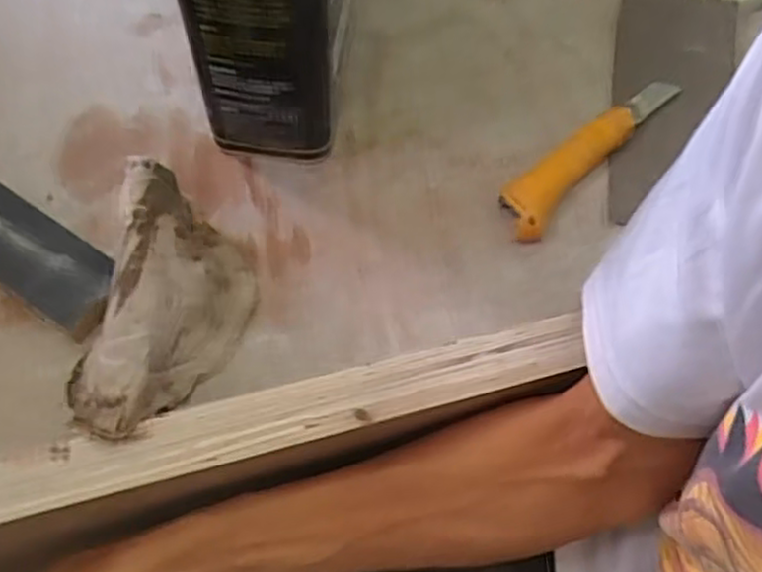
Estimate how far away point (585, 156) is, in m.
0.511
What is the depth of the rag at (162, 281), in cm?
43.6
